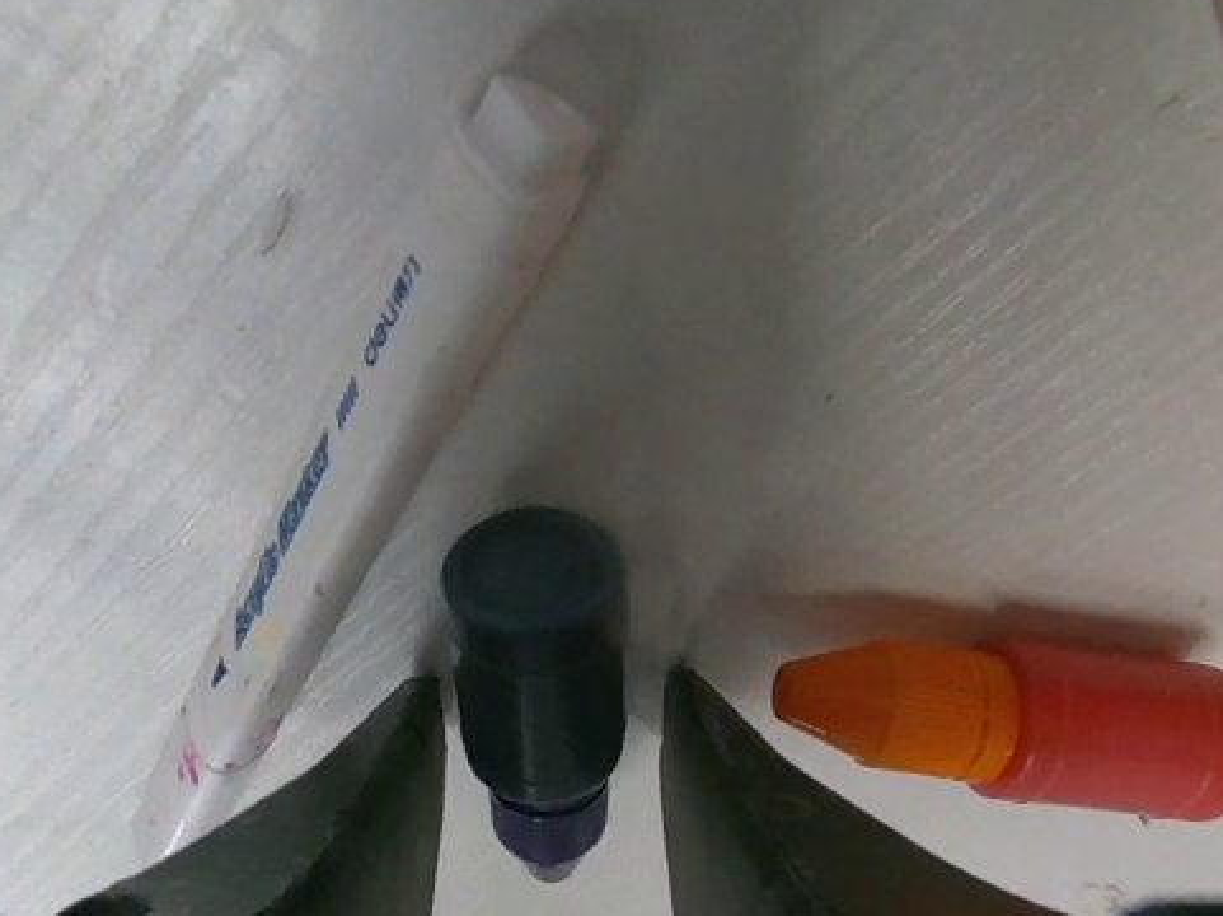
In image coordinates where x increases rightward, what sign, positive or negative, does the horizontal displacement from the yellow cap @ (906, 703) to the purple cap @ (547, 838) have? Negative
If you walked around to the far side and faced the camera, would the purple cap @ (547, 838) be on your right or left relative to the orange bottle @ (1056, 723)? Right
